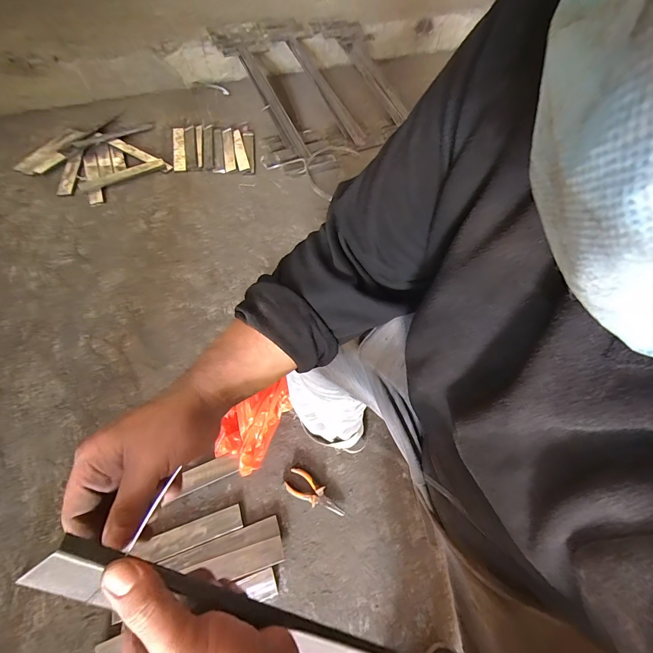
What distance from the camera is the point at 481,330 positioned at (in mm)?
249

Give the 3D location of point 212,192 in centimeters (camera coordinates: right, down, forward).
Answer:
(-47.1, -55.6, 137.4)

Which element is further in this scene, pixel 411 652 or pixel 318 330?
pixel 411 652

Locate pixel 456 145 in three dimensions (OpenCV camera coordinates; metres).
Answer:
(0.087, -0.122, 0.224)

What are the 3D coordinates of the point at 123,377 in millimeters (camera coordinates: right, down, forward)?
(-559, 142, 916)

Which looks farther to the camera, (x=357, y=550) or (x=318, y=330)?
(x=357, y=550)

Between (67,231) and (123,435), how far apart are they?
1288 mm

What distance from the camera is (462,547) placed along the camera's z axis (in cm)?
37.4

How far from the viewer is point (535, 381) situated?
199mm

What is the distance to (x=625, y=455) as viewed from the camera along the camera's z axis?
0.183 meters

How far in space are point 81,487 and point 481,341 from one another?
0.325m

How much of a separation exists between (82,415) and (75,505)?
0.751 m

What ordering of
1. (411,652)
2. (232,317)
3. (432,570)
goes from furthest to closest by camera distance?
(232,317) → (432,570) → (411,652)

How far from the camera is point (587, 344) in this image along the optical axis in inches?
7.00

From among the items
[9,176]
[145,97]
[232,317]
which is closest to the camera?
[232,317]

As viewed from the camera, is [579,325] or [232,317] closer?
[579,325]

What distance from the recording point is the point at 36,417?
84.8 cm

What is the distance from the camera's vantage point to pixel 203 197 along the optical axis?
1355 millimetres

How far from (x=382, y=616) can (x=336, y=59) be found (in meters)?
2.528

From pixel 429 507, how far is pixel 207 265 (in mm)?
998

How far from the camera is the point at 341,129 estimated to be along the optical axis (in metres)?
1.631

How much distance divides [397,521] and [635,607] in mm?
662

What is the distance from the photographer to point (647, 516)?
16.8 cm
